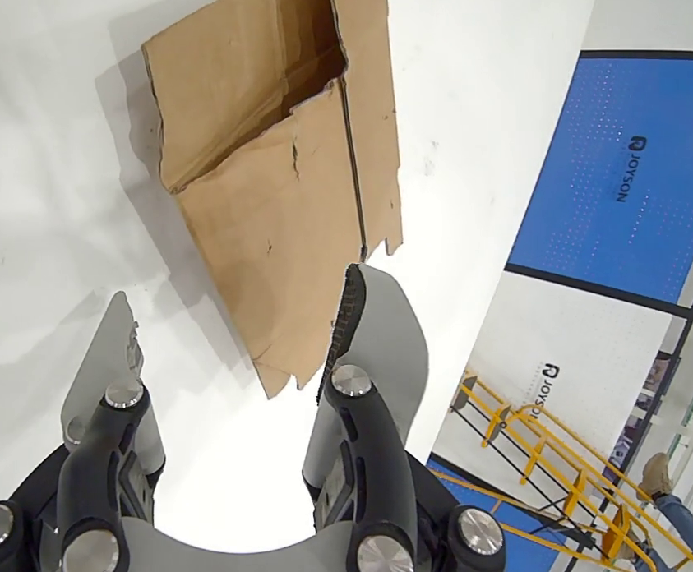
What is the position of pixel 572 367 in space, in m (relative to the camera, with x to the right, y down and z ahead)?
(1.338, 0.501, 2.665)

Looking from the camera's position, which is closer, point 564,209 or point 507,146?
point 507,146

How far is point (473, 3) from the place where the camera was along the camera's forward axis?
0.910 feet

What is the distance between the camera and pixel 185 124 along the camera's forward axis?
0.12 meters

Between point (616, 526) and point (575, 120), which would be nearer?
point (616, 526)

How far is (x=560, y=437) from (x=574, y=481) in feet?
0.81

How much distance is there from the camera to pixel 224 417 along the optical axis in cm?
18.9

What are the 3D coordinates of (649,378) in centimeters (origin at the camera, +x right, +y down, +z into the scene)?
(170.5, 53.0, 254.2)

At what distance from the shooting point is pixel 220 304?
165 mm

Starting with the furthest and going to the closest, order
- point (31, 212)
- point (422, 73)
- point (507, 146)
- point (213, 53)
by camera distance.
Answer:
point (507, 146), point (422, 73), point (213, 53), point (31, 212)

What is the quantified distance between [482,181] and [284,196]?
28.2 centimetres

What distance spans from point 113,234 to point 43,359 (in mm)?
46

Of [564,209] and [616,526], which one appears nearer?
[616,526]

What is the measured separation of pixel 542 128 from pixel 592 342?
8.190ft

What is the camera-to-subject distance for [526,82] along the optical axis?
0.41 meters

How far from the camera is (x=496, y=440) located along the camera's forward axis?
2.77 m

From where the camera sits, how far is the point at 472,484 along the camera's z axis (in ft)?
9.39

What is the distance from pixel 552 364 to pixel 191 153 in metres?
2.95

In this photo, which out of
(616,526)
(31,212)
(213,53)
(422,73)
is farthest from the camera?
(616,526)

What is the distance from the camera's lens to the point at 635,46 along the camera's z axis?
8.424 feet

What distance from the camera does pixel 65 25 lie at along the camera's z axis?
0.09 m

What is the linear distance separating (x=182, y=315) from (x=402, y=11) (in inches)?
7.71

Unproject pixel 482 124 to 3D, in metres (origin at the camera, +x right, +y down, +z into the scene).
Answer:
(0.109, -0.134, 0.353)
